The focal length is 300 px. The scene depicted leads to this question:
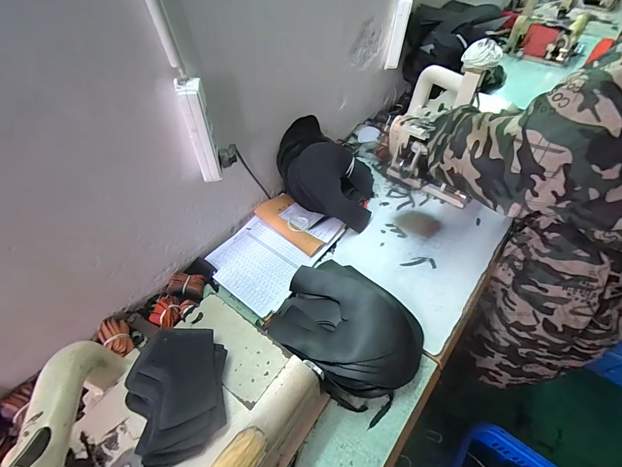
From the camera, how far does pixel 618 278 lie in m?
0.58

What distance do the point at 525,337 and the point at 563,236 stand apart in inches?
9.72

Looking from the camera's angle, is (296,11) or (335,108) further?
(335,108)

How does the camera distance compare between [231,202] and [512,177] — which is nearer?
[512,177]

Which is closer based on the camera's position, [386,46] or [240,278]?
[240,278]

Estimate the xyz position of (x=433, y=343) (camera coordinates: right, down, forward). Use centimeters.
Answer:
(23.3, 20.9, 58.2)

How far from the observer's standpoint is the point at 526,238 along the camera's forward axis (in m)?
0.67

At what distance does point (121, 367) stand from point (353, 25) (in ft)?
2.81

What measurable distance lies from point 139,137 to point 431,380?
654mm

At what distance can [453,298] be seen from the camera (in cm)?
64.7

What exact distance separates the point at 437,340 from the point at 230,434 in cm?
40.3

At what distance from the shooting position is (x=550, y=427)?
114.6 cm

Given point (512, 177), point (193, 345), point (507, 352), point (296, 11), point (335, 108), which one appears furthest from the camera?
point (335, 108)

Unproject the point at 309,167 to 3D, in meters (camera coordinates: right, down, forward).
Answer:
(-0.005, -0.151, 0.700)

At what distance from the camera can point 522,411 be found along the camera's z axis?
3.900 ft

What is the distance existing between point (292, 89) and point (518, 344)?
2.614ft

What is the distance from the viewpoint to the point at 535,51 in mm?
1370

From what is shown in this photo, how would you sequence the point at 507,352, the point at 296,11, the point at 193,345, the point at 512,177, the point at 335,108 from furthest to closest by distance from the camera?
the point at 335,108 → the point at 507,352 → the point at 296,11 → the point at 512,177 → the point at 193,345

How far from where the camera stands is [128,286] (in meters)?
0.59

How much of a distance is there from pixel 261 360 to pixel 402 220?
521mm

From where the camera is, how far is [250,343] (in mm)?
454

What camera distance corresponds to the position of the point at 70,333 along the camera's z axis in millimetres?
541

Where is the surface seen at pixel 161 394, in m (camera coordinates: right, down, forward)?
(-0.193, 0.208, 0.393)
